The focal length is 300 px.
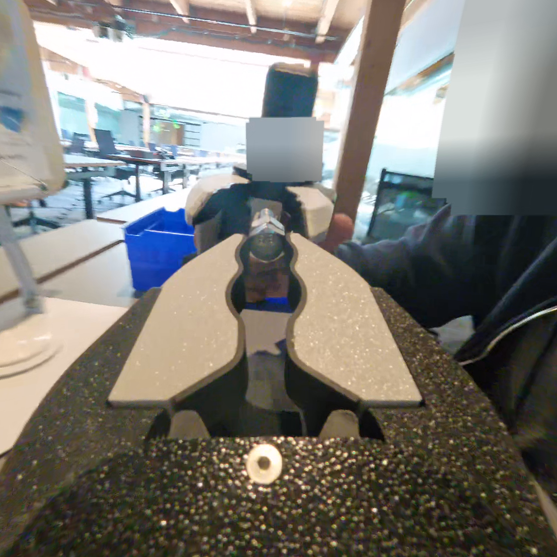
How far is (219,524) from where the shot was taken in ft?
0.145

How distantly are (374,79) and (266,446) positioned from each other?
2053 mm

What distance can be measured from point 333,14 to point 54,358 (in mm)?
6412

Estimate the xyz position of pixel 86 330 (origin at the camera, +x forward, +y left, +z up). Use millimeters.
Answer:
(349, 231, -61)

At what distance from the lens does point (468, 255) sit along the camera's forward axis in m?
0.370

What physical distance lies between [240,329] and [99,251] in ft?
2.117

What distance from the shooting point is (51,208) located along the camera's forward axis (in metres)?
3.141

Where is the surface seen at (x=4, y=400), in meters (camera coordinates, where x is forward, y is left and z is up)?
(0.246, 0.232, -0.102)

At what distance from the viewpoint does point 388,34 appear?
1577 mm

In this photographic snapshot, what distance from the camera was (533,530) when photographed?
0.160 ft

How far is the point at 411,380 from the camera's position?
0.069 m

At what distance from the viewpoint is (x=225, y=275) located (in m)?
0.098

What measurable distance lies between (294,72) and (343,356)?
23.1 cm

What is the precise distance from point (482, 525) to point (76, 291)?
0.510m

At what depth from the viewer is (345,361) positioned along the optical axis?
72 mm

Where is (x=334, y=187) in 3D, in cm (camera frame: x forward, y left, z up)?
(187.6, -35.0, 58.4)

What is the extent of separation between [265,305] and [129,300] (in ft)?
0.672

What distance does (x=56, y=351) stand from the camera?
0.304m
